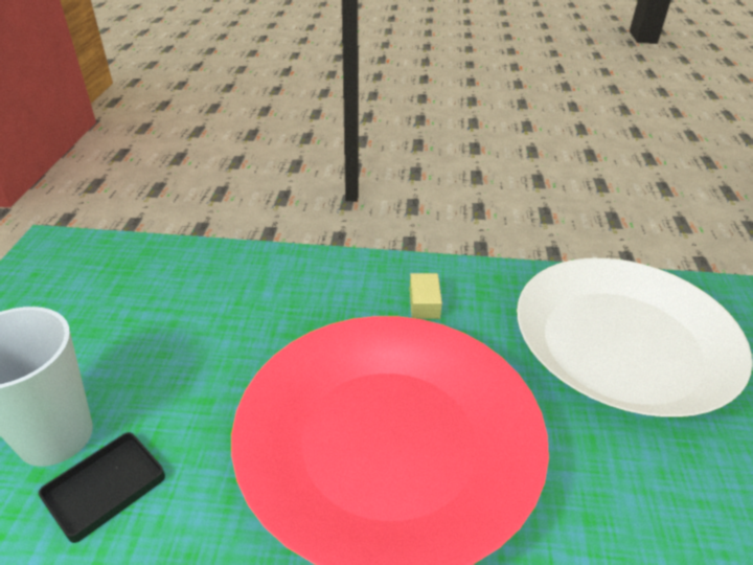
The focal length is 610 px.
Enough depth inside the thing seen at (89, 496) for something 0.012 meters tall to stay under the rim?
No
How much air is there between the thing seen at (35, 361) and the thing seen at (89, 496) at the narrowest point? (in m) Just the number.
0.015
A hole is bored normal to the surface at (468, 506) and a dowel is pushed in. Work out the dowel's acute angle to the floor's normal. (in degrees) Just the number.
19
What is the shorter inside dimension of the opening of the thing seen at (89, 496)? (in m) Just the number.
0.049
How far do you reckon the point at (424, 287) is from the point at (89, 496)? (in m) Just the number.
0.336
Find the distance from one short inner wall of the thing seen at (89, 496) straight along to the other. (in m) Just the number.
0.071
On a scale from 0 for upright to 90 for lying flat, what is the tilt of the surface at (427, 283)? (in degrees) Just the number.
90
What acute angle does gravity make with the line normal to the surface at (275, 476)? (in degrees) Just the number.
26
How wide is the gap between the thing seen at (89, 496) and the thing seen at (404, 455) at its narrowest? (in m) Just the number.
0.055
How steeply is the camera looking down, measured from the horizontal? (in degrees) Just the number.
40
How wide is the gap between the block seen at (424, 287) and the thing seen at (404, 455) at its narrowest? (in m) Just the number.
0.025
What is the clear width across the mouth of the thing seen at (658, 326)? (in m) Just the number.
0.199
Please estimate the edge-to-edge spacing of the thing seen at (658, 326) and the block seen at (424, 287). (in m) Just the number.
0.070
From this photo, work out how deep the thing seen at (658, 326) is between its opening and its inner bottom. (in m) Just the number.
0.023
